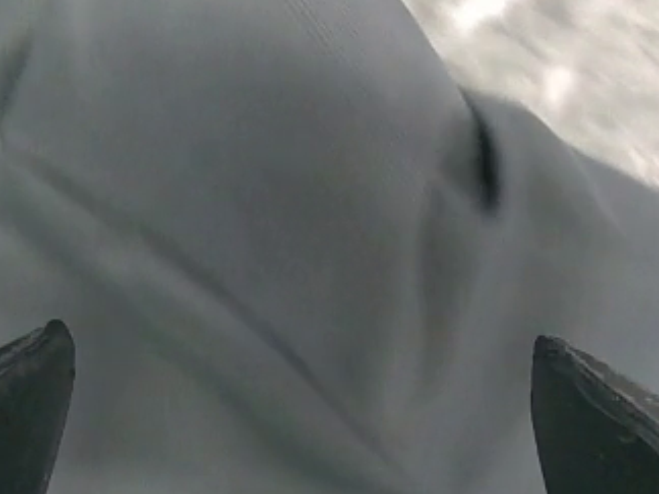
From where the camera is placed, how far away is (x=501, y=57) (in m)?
0.191

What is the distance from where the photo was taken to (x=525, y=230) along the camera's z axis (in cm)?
20.4

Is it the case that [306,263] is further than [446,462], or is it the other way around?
[446,462]

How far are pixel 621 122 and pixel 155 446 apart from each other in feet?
0.465

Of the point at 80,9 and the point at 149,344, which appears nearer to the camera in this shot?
the point at 80,9

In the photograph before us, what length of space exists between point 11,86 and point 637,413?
0.132 meters

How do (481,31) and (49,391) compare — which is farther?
(481,31)

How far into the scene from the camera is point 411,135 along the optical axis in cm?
18.7

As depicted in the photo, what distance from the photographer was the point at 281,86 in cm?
17.7

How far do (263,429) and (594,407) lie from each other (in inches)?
4.03

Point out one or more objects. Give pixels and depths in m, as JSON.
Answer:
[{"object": "grey shirt", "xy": [253, 271], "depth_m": 0.186}]

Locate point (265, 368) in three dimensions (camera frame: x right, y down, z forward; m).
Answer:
(-0.015, 0.030, 0.193)

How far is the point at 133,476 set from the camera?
190 millimetres

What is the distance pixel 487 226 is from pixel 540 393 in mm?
65

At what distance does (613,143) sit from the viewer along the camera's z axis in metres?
0.205

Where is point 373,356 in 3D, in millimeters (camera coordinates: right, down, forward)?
(11, 28, 200)

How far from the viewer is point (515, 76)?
0.193 m

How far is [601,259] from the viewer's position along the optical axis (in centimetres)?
21.2
